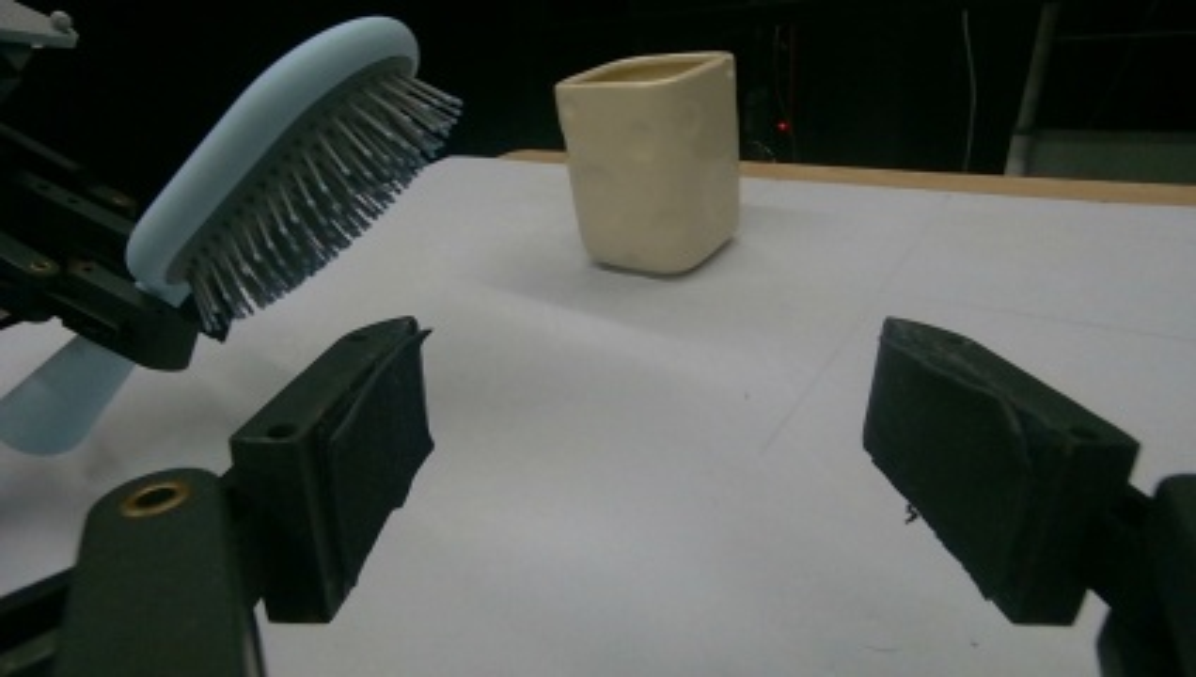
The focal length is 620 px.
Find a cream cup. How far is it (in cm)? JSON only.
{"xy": [650, 159], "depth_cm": 31.2}
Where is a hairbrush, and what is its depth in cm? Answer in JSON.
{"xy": [275, 170], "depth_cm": 17.2}
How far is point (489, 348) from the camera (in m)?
0.315
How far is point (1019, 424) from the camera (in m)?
0.070
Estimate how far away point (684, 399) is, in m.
0.255
